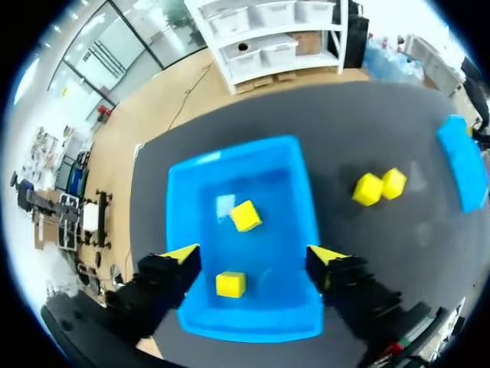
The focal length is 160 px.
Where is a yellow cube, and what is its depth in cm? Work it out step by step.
Location: (243, 215)
Edge pixels: (239, 204), (251, 228)
Apparent size = sqrt((251 - 239)^2 + (228 - 204)^2) = 27 px
True size ≈ 3.6 cm
Distance = focal length * true size / apparent size = 160 * 3.6 / 27 = 21.3 cm
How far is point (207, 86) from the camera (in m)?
1.47
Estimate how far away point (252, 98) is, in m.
0.30
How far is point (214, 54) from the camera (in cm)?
91.6
